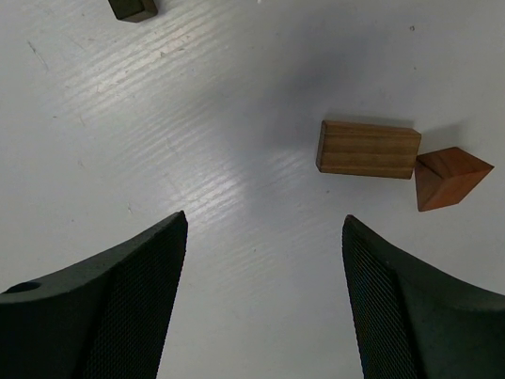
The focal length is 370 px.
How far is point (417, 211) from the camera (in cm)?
25.4
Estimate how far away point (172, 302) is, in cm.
13.3
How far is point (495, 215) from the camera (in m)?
0.261
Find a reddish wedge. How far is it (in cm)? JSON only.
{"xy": [450, 176], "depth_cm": 20.3}
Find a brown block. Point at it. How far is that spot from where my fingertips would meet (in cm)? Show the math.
Where the fingertips would meet: at (262, 219), depth ≈ 14.9 cm
Brown block: at (368, 149), depth ≈ 22.0 cm
Forward = object depth − fingertip depth = 22.0 − 14.9 = 7.1 cm
Right of the fingertips ≈ 6.0 cm
Down from the fingertips ≈ -3.3 cm
Distance = √(forward² + right² + down²) = √(7.1² + 6.0² + (-3.3)²) = 9.9 cm
